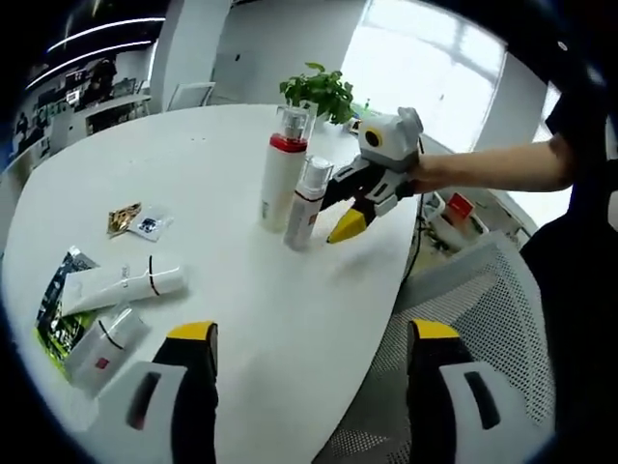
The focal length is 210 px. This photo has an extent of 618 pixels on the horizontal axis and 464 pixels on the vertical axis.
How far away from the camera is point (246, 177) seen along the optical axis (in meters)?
0.385

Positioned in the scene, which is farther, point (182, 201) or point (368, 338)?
point (182, 201)

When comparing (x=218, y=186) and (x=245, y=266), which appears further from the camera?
(x=218, y=186)

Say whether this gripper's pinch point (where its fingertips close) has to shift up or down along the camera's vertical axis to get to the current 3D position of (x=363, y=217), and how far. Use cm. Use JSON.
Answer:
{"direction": "up", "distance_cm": 6.6}

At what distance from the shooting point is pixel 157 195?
271 mm

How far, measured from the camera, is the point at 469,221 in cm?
142.8

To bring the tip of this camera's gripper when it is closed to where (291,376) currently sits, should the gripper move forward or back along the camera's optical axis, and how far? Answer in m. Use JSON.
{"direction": "forward", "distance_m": 0.027}

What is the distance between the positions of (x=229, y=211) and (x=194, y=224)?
6.1 cm

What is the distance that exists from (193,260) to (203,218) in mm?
79

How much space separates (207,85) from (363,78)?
5.889ft

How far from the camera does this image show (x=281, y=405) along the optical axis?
127 mm

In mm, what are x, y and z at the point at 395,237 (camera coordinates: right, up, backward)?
(156, -11, -368)

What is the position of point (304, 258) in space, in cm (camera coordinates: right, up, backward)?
(-1.2, -3.6, -26.8)

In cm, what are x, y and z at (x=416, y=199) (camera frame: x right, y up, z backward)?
(31.7, 9.8, -56.8)

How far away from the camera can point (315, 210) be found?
0.769ft

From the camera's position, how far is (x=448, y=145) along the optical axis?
1790 mm

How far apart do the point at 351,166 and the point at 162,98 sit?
9.291 ft

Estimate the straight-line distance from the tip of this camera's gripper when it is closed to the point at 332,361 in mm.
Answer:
94

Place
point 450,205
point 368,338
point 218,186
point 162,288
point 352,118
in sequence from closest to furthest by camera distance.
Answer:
point 162,288, point 368,338, point 218,186, point 352,118, point 450,205

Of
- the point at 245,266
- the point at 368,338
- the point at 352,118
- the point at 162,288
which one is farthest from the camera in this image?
the point at 352,118

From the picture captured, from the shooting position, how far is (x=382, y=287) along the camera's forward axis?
0.871 ft

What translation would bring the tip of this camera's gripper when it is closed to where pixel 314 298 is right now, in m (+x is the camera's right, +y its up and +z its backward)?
(0.003, -0.026, -0.101)

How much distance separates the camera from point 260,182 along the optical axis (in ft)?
1.261

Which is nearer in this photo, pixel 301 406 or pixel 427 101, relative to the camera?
pixel 301 406

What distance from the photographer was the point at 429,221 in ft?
4.726

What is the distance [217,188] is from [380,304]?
0.325m

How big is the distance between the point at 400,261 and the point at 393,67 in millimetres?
2448
